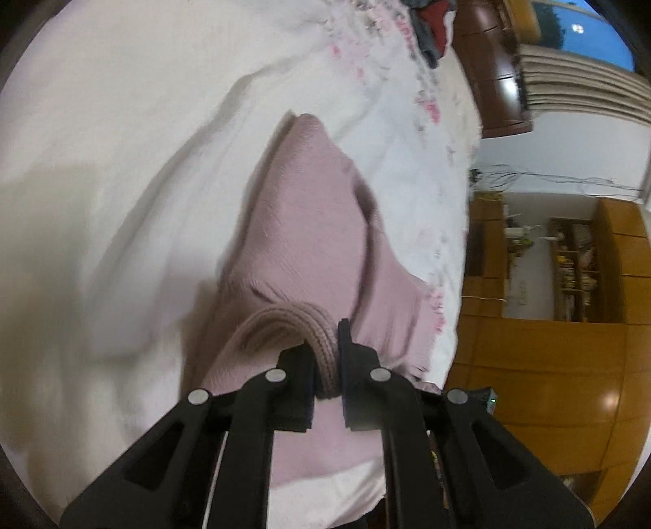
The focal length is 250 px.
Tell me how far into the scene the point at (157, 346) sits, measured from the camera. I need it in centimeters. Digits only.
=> 9.4
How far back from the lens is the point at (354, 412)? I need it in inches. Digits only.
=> 2.6
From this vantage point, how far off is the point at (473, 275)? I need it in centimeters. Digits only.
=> 172.5
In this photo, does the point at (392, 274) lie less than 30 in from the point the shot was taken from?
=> yes
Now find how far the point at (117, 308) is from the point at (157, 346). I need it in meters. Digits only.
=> 0.028
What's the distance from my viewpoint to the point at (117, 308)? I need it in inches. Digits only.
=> 3.0
